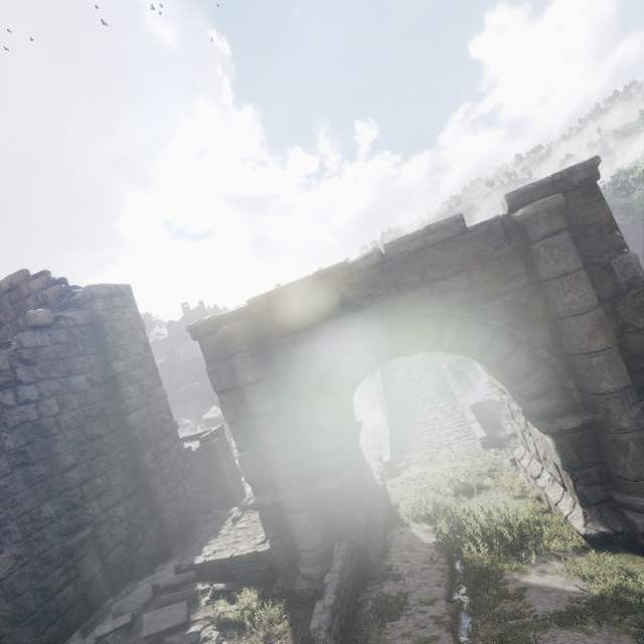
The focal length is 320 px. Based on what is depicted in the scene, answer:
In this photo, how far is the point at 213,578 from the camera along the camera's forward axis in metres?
7.03

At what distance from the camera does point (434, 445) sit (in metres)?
14.0

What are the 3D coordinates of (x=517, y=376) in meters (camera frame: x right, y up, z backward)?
(3.28, -0.92, -5.39)

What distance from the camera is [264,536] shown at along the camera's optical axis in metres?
7.30

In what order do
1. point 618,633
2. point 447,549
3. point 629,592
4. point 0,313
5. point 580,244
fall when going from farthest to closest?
point 0,313
point 447,549
point 580,244
point 629,592
point 618,633

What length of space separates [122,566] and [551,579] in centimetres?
866

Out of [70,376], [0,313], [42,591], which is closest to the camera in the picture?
[42,591]

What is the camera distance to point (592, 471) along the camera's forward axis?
5.28 meters

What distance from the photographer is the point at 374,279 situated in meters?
5.81

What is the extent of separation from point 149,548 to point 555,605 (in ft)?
28.3

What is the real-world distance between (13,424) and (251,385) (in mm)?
5040

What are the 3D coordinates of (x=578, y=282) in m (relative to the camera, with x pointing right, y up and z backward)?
(3.91, 0.61, -4.91)

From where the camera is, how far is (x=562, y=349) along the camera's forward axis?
5.27 meters

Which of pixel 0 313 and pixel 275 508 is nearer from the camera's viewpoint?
pixel 275 508

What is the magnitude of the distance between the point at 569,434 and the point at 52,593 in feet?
32.6

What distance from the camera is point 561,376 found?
17.1 ft

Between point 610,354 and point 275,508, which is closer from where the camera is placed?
point 610,354

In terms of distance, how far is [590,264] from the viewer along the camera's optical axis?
16.8ft

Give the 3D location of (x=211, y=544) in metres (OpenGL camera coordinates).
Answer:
(-2.72, -5.50, -7.95)

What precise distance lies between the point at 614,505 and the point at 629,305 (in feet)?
10.6

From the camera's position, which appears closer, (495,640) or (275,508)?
(495,640)

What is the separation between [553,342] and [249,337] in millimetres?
5289

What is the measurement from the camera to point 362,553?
242 inches
